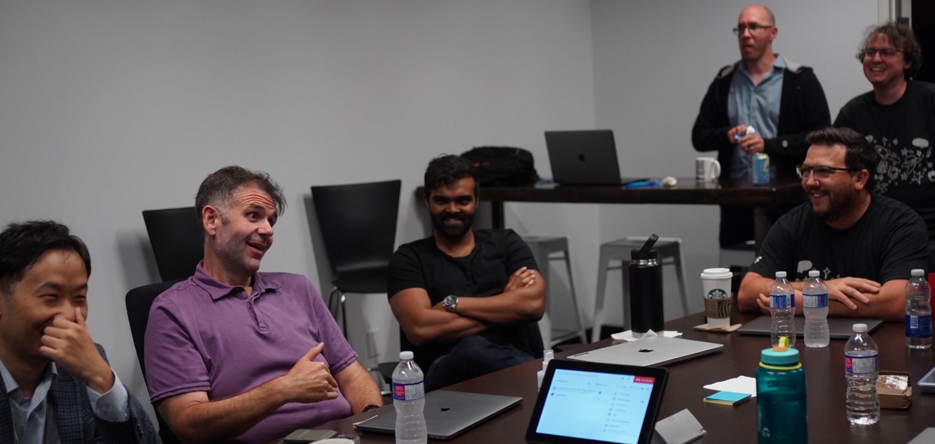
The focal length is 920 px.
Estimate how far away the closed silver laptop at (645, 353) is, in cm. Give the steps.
Opposite edges: (587, 351), (720, 351)
True size ≈ 33.1 cm
Apparent size = 720 − 587 = 133 px
Distance = focal length × true size ÷ apparent size = 920 × 33.1 ÷ 133 = 229.0 cm
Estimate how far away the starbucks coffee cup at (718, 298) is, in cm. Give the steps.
Opposite edges: (716, 267), (716, 329)
True size ≈ 17.2 cm
Apparent size = 329 − 267 = 62 px
Distance = focal length × true size ÷ apparent size = 920 × 17.2 ÷ 62 = 255.2 cm
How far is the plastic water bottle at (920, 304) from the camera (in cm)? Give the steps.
Opposite edges: (918, 269), (918, 349)
True size ≈ 19.7 cm
Apparent size = 349 − 269 = 80 px
Distance = focal length × true size ÷ apparent size = 920 × 19.7 ÷ 80 = 226.6 cm
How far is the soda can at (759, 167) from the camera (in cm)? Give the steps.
Opposite edges: (759, 152), (761, 185)
True size ≈ 13.7 cm
Apparent size = √((761 − 759)² + (185 − 152)²) = 33 px
Distance = focal length × true size ÷ apparent size = 920 × 13.7 ÷ 33 = 381.9 cm
